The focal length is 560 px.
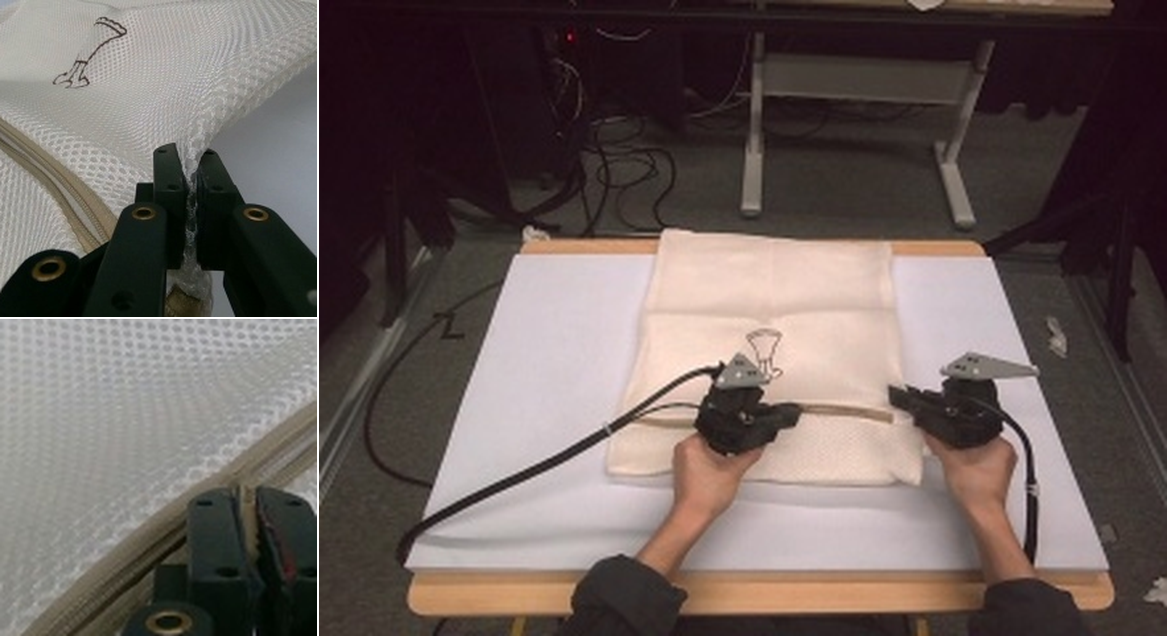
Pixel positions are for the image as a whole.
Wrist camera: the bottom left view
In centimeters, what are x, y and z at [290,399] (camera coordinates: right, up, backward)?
(3.8, 2.2, -15.8)

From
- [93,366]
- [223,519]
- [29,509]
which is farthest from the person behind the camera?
[93,366]

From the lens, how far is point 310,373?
16.9cm

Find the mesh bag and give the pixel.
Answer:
(70, 391)

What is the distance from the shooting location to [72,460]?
6.20 inches

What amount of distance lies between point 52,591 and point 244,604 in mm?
41

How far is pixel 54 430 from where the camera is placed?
0.174 metres

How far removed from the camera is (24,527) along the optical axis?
0.420 feet

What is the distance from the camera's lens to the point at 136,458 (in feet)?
0.471

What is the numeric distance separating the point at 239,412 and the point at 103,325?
0.068 metres

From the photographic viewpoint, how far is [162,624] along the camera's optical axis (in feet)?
0.229

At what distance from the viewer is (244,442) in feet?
0.457

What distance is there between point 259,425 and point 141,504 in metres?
0.046

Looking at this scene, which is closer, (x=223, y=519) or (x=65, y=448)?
(x=223, y=519)

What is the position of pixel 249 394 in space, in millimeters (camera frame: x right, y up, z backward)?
(27, 24, -163)

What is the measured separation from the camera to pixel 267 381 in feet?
0.550

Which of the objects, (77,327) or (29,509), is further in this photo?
(77,327)

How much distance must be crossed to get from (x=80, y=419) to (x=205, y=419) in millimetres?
44
